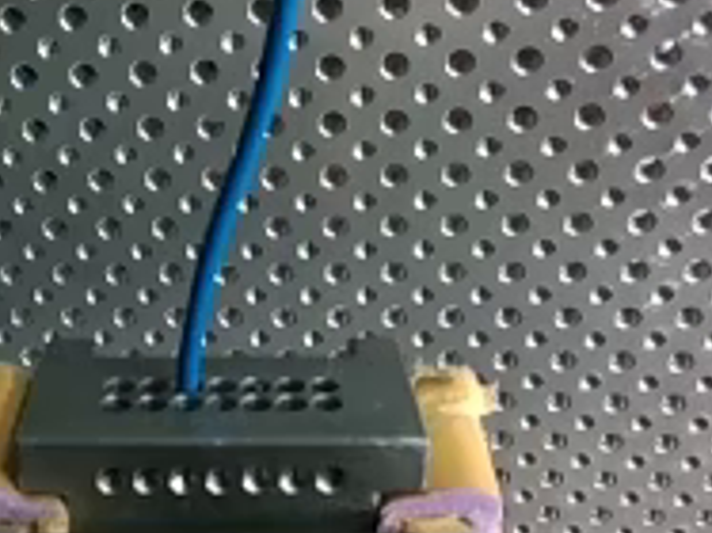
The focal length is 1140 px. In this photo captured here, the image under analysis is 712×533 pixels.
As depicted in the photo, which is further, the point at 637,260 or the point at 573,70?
the point at 637,260

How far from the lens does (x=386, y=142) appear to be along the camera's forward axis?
377 millimetres

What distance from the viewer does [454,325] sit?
0.42 meters

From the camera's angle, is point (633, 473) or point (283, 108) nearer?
point (283, 108)

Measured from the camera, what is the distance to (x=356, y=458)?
0.361ft

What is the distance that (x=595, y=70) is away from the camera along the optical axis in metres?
0.36

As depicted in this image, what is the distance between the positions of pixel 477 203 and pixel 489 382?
7.9cm

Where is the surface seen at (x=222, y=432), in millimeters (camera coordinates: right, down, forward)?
(-13, 16, 110)

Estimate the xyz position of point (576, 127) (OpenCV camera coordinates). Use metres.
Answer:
(0.069, -0.044, 0.374)

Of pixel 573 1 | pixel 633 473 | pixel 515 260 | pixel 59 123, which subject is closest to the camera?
pixel 573 1

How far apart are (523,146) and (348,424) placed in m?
0.28

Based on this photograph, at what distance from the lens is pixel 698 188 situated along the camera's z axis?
1.267ft

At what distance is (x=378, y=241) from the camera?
1.312 ft

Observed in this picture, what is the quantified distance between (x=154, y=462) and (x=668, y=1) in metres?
0.28

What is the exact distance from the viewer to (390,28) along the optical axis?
353 millimetres

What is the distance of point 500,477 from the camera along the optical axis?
1.537ft

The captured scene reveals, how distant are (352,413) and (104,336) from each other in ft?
1.09

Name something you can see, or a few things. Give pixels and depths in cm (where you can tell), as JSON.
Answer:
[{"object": "dark connector block", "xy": [218, 424], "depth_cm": 11.0}, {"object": "thin blue cable", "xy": [268, 100]}]
